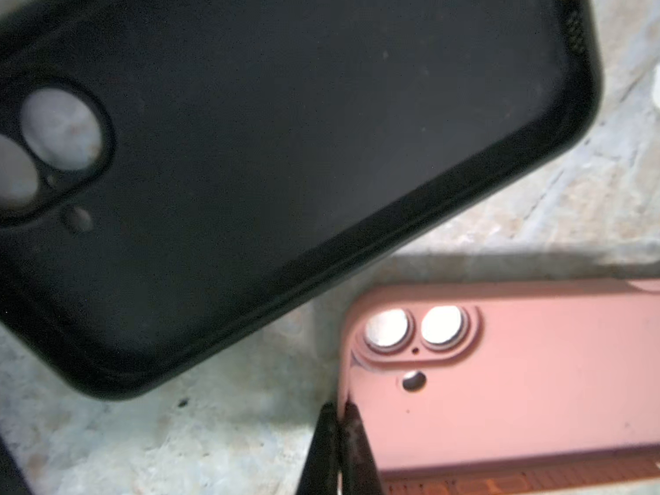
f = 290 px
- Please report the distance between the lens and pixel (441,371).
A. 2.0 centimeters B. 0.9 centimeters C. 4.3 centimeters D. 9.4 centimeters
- D
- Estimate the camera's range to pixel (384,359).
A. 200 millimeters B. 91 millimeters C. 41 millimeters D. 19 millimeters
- B
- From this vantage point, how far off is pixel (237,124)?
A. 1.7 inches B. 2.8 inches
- B
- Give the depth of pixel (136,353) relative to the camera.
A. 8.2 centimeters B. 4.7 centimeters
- A
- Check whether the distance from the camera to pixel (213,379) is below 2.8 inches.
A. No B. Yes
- A
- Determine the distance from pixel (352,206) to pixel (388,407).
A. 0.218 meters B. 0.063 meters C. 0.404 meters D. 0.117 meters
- B
